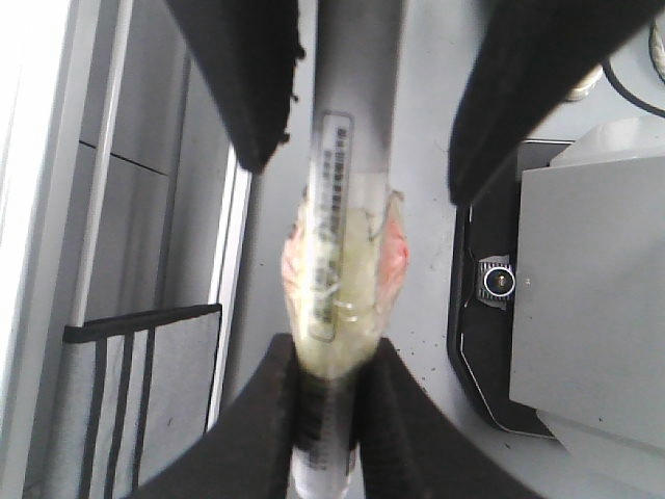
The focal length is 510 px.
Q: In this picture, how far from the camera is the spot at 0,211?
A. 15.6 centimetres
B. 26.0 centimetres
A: B.
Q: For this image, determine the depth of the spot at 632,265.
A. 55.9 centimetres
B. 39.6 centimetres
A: A.
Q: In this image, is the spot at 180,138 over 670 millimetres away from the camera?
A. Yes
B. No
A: A.
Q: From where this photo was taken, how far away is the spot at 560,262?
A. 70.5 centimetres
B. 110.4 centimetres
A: A.
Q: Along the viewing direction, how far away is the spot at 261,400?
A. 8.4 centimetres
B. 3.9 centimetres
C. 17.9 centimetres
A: A.
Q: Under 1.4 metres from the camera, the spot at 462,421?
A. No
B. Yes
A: B.
